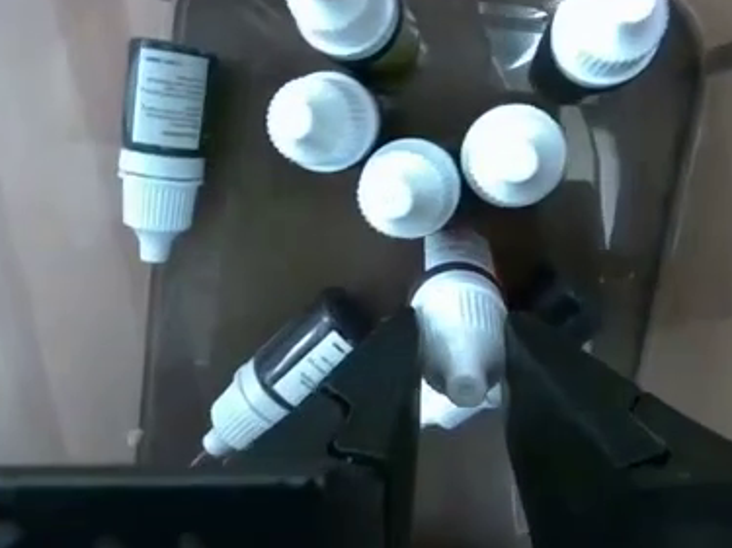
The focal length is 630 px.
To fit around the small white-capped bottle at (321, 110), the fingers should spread 0.017 m.
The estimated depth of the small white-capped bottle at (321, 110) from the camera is 0.096 m.
